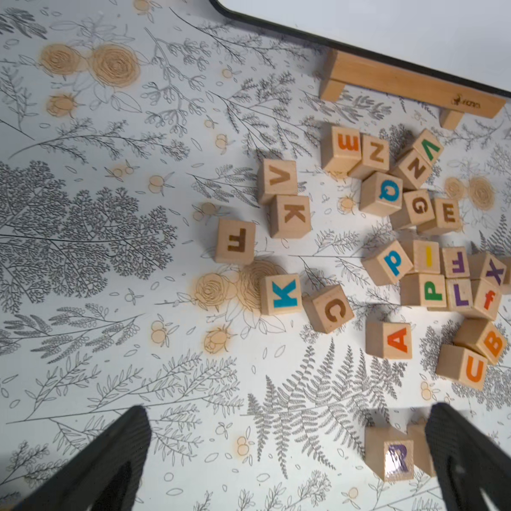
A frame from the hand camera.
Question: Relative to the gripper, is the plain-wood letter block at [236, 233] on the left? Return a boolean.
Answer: True

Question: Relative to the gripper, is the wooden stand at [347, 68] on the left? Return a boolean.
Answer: False

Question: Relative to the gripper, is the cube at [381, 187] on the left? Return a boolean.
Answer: False

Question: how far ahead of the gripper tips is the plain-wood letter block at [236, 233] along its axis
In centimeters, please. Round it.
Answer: Approx. 15 cm.

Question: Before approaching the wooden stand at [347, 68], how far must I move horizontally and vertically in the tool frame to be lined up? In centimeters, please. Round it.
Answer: 6 cm to the right, 11 cm up.

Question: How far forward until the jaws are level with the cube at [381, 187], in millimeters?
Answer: Approx. 209 mm.

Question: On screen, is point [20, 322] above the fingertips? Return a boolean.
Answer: True.

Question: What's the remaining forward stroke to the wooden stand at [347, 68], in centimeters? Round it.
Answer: Approx. 23 cm.

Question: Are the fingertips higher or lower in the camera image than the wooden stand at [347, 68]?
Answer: Lower.

